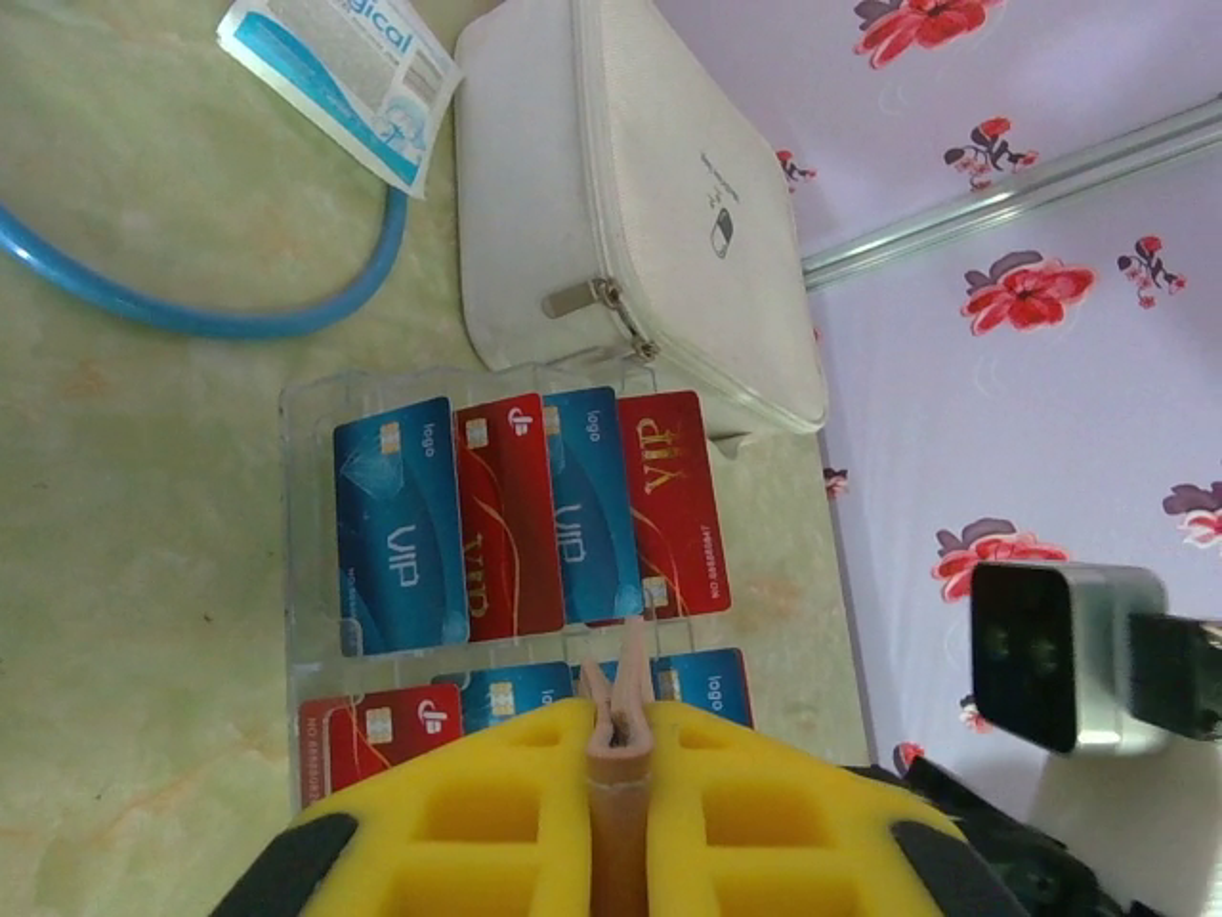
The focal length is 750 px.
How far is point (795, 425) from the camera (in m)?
0.460
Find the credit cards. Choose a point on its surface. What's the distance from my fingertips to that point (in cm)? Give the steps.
Where the fingertips would meet: at (619, 692), depth ≈ 9.5 cm
Credit cards: at (508, 518), depth ≈ 26.9 cm
Forward = object depth − fingertip depth = 26.9 − 9.5 = 17.4 cm
Right of the fingertips ≈ -3.8 cm
Down from the fingertips ≈ -0.8 cm
Total distance = √(forward² + right² + down²) = √(17.4² + (-3.8)² + (-0.8)²) = 17.8 cm
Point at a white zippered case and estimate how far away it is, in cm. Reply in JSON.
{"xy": [611, 191], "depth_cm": 32.4}
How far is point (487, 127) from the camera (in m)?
0.371
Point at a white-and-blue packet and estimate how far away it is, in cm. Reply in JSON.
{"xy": [342, 67], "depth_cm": 31.9}
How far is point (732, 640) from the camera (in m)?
0.524
